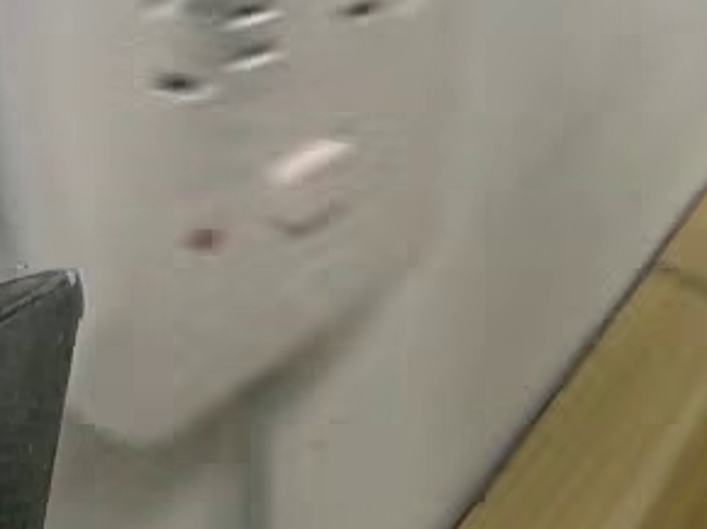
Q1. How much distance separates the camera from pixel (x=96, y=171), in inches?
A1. 5.0 in

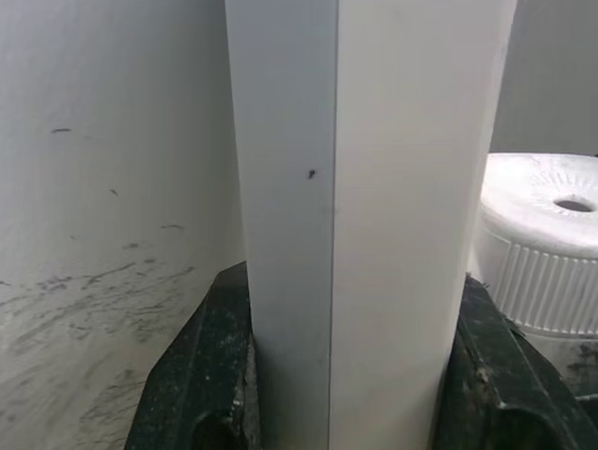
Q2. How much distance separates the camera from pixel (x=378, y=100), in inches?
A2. 2.1 in

